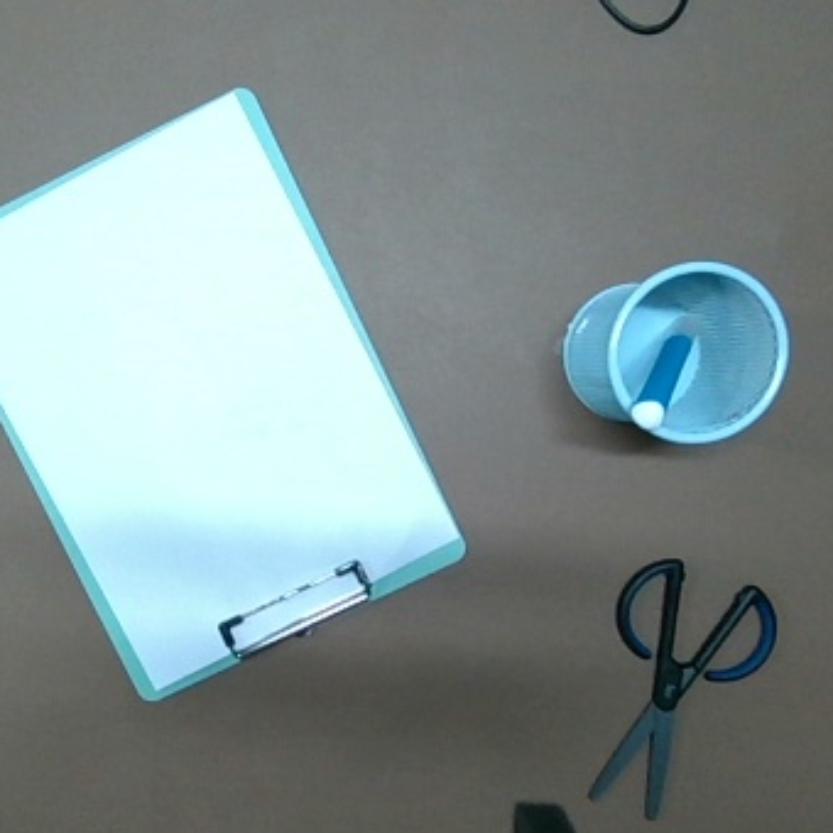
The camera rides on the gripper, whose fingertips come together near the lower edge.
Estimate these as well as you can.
### Going 0.7m along the direction the fingers point: short of the blue marker at pixel column 662, row 371 still?
A. Yes
B. No
B.

### In the picture from the camera on the wrist, what's the up/down difference between the blue marker at pixel column 662, row 371 and the gripper's direction line?
A. 0.08m up
B. 0.08m down
A.

### Which side would I find the blue marker at pixel column 662, row 371 on relative to my fingers, left or right?
A. left
B. right
B.

